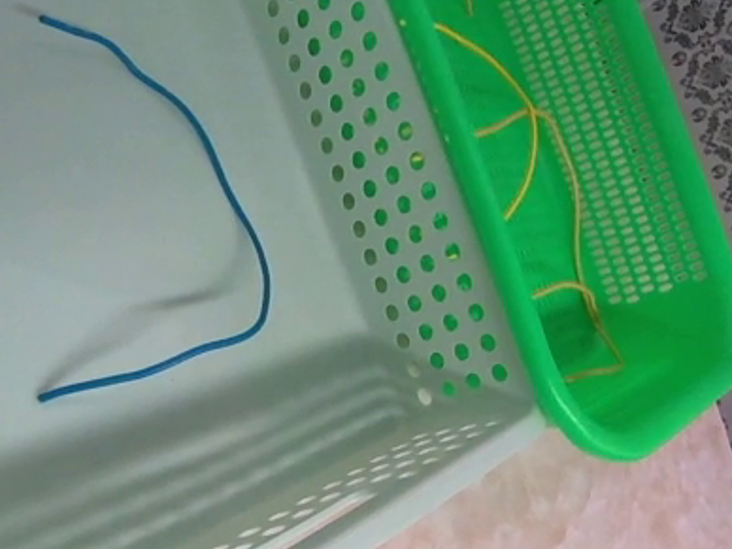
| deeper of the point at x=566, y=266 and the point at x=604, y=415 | the point at x=566, y=266 |
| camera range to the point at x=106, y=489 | 0.265 metres |
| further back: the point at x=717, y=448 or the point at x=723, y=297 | the point at x=717, y=448 |
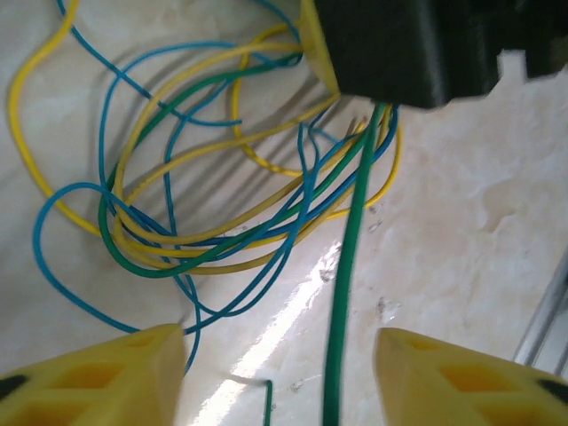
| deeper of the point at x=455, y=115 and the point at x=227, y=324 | the point at x=455, y=115 |
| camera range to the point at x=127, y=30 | 0.149 metres |
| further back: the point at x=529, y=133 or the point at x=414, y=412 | the point at x=529, y=133 |
